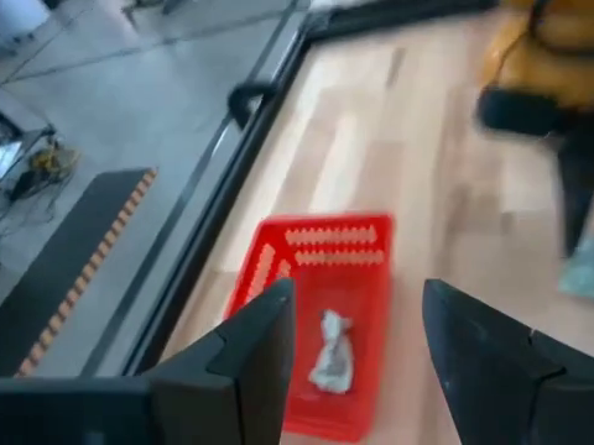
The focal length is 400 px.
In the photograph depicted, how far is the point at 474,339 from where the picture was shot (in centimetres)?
7.4

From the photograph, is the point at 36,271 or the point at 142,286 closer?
the point at 142,286

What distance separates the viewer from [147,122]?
2.634 m

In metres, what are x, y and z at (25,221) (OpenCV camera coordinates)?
(-1.574, -0.002, 2.422)

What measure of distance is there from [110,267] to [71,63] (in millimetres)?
2897

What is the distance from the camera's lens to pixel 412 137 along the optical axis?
0.403 metres

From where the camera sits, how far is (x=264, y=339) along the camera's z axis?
7.2cm

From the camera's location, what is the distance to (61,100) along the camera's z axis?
3.443 m

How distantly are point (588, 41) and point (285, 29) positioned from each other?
282.2 cm

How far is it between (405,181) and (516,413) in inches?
12.85

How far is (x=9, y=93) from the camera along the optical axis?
343.5 centimetres

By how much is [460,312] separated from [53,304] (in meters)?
2.081

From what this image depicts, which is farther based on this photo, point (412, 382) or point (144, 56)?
point (144, 56)

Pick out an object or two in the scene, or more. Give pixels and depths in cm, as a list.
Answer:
- basket (321, 308): 32.1 cm

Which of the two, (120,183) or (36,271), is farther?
(120,183)

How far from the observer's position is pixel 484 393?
0.233 feet

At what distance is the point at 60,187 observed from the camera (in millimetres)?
2535

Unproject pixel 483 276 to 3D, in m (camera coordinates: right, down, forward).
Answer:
(0.138, 0.040, 0.287)
